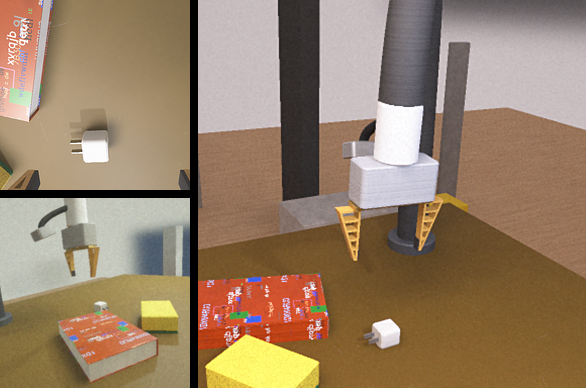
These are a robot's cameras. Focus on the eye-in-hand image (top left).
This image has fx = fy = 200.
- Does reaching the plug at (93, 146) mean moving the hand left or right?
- Left
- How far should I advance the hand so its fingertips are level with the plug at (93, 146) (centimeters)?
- 8.4 cm
